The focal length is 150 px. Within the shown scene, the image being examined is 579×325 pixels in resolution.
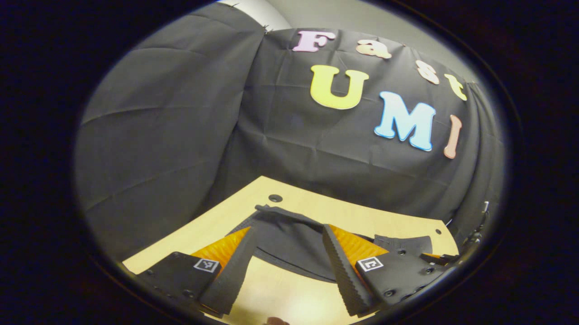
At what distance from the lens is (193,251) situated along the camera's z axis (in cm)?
25.6

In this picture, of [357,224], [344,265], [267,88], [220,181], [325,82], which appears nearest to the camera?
[344,265]

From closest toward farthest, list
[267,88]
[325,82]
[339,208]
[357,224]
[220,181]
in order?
[357,224], [339,208], [325,82], [267,88], [220,181]

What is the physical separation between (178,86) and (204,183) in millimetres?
891

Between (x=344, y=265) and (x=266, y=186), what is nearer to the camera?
(x=344, y=265)

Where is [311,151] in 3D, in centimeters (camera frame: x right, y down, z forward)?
(15.1, -9.0, 90.6)

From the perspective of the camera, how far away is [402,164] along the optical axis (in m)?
0.680

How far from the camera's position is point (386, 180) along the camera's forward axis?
74.4 centimetres

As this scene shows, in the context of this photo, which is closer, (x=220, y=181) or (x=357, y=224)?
(x=357, y=224)

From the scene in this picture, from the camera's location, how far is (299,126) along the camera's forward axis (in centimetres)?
90.6

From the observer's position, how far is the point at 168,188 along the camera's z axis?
732 millimetres

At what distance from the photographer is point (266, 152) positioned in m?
1.054

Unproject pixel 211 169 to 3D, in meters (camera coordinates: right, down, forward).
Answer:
(-0.648, 0.049, 1.111)

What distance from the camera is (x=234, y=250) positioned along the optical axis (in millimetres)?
86

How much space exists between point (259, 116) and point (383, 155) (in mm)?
894

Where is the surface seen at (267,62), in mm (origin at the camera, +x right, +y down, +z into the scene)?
(-168, -920, 883)

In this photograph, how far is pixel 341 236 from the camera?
106 millimetres

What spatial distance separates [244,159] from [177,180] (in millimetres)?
573

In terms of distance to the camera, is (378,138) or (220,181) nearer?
(378,138)

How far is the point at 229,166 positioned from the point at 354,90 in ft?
3.947

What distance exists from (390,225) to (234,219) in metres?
0.693

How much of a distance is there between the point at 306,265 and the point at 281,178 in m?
0.776

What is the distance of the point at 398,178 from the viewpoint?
0.705m
